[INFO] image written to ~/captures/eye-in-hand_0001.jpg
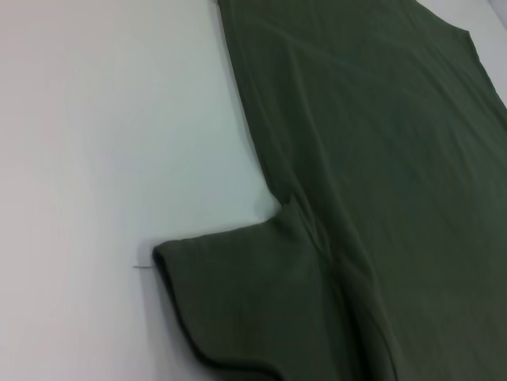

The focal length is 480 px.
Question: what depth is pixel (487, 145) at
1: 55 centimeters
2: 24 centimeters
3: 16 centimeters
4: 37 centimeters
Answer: 1

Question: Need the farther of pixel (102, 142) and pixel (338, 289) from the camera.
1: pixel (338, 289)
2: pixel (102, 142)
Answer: 1

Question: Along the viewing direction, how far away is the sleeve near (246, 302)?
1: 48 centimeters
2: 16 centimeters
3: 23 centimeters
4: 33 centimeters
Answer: 3

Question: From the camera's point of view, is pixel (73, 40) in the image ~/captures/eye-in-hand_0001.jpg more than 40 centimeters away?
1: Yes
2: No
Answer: 2

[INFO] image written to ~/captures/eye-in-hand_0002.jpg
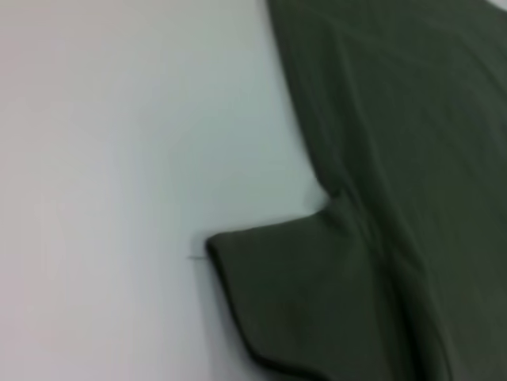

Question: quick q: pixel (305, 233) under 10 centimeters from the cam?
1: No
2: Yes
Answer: 1

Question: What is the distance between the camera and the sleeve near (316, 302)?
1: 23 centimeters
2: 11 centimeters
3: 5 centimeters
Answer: 1

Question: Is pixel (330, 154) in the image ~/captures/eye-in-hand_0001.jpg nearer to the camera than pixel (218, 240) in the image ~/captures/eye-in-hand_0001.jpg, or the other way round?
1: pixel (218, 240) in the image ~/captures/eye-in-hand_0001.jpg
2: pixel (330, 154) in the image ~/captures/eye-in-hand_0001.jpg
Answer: 1

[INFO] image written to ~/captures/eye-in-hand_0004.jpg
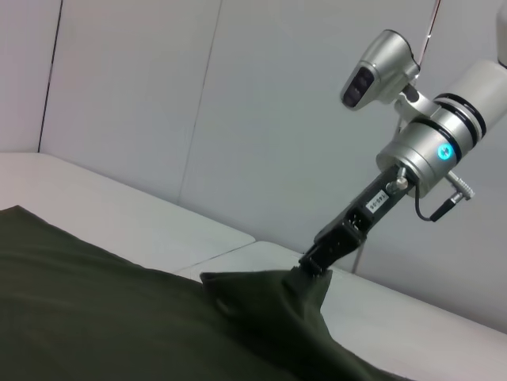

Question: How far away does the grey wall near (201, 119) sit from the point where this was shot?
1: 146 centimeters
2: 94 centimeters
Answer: 2

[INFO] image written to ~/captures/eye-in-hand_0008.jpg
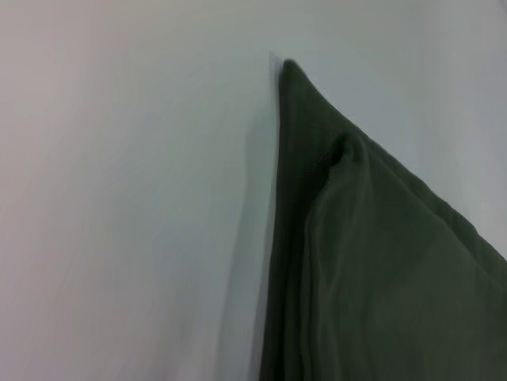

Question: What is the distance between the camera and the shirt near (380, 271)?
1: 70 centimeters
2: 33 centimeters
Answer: 2

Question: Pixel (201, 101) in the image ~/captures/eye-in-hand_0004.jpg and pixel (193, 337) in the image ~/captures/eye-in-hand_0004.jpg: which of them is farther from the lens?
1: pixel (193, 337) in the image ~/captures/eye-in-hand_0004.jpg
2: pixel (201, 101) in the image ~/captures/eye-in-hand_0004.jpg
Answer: 2

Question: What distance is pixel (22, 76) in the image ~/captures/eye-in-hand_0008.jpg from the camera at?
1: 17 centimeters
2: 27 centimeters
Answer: 1

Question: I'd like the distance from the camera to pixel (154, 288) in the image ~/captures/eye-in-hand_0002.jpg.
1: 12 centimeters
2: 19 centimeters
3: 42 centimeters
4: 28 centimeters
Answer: 2

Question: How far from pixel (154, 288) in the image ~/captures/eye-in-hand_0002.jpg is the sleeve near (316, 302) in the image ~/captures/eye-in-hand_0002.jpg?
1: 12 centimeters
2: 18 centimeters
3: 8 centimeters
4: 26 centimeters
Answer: 3

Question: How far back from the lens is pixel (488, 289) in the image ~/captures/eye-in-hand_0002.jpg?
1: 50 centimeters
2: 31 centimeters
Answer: 2

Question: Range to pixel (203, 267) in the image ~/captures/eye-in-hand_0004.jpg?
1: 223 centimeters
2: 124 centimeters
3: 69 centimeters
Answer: 3

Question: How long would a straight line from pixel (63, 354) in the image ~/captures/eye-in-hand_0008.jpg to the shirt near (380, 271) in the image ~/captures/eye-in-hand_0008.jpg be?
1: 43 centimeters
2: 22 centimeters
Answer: 2

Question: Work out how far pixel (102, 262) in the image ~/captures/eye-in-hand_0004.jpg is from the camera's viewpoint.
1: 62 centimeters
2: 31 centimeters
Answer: 1

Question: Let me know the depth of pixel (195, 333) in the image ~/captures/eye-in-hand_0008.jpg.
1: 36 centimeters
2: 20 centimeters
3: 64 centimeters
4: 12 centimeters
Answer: 2

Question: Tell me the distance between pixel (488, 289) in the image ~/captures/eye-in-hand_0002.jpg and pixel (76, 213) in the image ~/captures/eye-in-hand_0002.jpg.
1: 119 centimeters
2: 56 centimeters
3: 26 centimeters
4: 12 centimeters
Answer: 3

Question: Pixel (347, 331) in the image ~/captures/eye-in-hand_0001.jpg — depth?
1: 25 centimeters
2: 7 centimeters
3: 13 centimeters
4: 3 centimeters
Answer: 1

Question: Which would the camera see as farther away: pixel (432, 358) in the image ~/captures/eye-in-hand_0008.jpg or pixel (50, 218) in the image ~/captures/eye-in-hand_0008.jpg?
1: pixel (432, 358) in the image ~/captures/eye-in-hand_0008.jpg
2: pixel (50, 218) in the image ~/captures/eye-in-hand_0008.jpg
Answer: 1

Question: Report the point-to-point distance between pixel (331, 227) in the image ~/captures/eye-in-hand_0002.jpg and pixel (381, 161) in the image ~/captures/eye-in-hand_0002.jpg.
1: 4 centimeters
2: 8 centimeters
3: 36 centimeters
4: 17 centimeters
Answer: 2

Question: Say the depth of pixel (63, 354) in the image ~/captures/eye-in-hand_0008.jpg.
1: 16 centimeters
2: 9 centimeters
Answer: 1

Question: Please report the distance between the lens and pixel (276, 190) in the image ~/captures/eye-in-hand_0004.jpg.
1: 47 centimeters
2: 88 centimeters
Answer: 2

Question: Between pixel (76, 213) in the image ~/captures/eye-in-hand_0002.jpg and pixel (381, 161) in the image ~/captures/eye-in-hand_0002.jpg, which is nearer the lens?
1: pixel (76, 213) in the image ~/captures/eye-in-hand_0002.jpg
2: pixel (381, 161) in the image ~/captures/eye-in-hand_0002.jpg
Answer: 1

